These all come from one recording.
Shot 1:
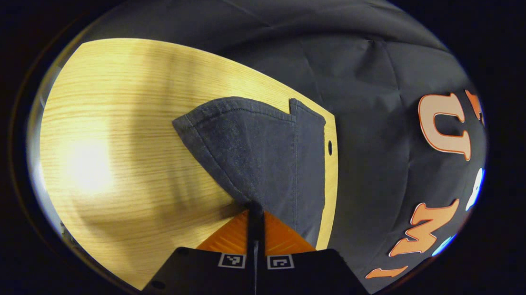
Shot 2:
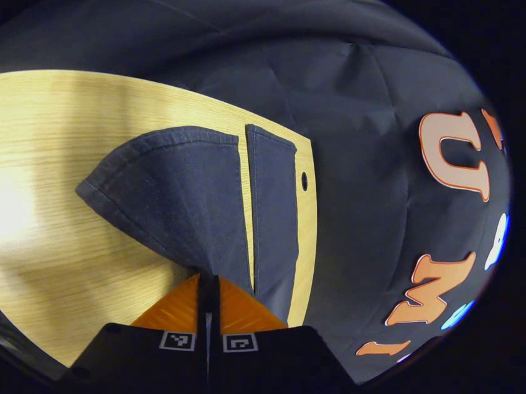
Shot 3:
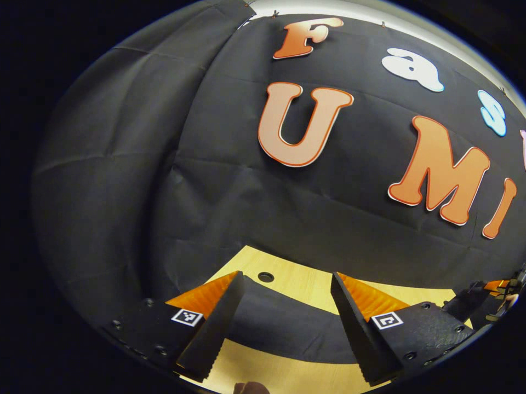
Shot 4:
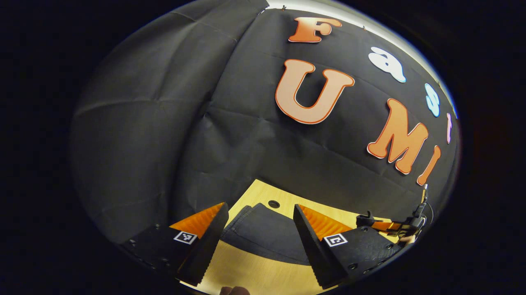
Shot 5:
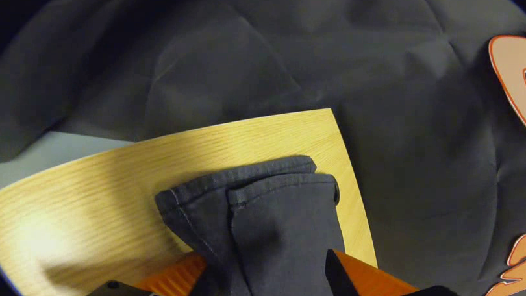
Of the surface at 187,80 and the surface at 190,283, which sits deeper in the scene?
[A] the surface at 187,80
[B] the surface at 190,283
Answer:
[A] the surface at 187,80
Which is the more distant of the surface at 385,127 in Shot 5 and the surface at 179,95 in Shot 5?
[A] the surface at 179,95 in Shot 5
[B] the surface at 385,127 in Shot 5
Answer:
[A] the surface at 179,95 in Shot 5
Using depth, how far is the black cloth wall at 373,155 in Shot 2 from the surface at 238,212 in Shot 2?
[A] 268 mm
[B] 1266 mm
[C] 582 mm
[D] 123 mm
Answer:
[C] 582 mm
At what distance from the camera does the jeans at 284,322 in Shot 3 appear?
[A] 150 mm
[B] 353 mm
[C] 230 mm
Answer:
[B] 353 mm
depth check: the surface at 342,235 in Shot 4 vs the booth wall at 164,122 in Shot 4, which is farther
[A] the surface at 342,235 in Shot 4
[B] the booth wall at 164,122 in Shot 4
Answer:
[B] the booth wall at 164,122 in Shot 4
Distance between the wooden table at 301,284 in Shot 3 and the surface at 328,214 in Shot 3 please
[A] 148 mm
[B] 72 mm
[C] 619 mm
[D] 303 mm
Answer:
[D] 303 mm
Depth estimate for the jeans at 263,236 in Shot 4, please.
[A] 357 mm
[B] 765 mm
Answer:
[A] 357 mm
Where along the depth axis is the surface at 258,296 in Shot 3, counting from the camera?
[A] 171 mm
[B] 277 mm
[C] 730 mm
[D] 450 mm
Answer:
[D] 450 mm
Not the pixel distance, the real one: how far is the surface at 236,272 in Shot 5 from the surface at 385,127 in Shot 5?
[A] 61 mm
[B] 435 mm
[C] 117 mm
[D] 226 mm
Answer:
[B] 435 mm
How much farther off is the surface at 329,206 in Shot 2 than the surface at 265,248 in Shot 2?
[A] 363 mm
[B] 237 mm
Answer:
[A] 363 mm
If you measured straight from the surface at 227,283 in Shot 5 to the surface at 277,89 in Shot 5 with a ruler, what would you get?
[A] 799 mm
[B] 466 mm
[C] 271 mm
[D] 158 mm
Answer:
[B] 466 mm
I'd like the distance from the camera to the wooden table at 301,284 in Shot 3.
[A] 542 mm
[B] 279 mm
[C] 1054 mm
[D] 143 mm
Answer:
[A] 542 mm
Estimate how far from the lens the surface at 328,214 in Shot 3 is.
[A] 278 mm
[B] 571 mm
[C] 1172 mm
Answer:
[B] 571 mm
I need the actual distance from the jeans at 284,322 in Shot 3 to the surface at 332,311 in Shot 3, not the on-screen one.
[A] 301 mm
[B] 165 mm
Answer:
[B] 165 mm
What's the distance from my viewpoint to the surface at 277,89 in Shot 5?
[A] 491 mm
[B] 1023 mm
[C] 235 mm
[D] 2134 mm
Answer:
[A] 491 mm
